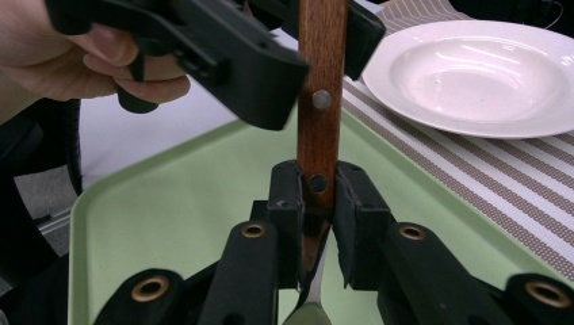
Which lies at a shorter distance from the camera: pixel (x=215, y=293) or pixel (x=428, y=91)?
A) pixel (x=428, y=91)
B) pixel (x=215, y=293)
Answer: B)
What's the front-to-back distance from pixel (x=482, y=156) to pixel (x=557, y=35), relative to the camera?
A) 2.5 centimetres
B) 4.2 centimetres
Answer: B)
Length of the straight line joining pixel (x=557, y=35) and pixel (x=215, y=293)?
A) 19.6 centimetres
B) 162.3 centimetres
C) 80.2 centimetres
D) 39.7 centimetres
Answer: D)
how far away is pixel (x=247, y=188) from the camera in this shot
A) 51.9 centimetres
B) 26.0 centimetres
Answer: B)
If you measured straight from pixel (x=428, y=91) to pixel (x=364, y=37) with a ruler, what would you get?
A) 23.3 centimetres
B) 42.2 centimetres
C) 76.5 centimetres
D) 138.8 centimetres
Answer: A)
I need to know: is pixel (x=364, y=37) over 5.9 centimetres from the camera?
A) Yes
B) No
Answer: A)
